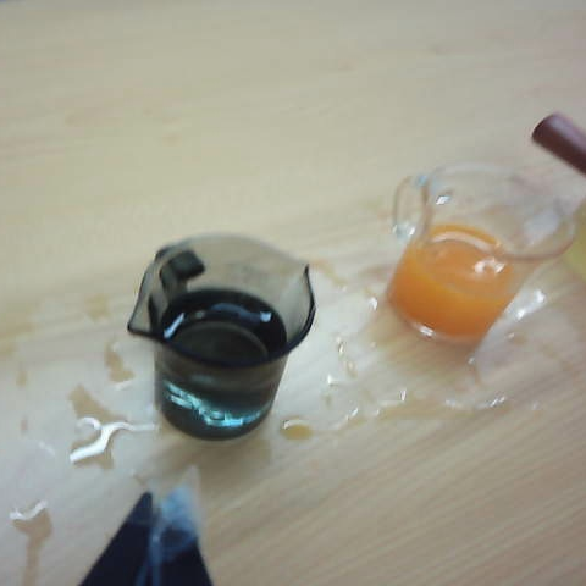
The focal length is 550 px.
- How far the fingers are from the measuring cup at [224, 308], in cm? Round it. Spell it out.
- Thirteen centimetres
